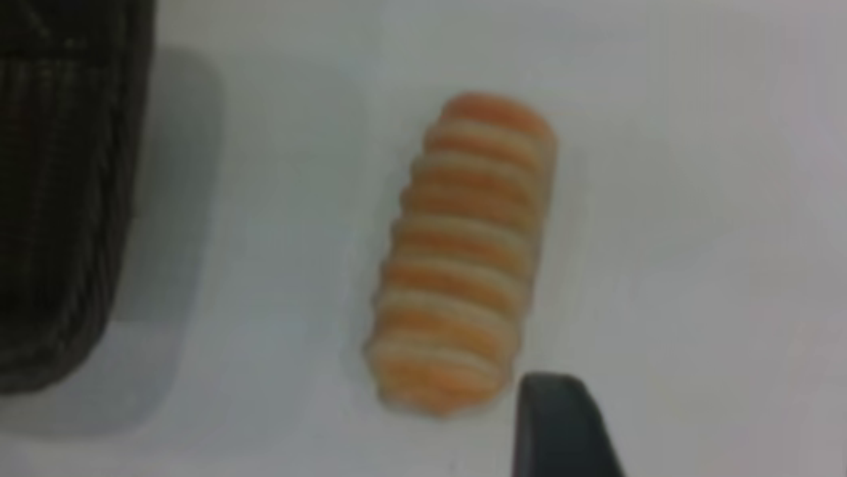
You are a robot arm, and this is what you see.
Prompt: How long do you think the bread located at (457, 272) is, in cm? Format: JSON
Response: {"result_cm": 14.1}

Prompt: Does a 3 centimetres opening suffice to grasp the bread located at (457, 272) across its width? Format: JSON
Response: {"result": false}

